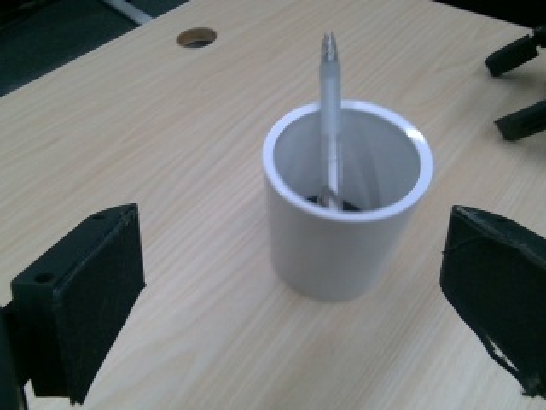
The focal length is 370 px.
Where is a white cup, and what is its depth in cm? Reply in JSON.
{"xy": [330, 245], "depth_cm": 18.7}
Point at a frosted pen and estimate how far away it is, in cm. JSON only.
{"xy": [330, 197], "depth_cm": 21.8}
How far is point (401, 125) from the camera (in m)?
0.205
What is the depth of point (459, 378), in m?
0.211
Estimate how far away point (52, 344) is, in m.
0.063
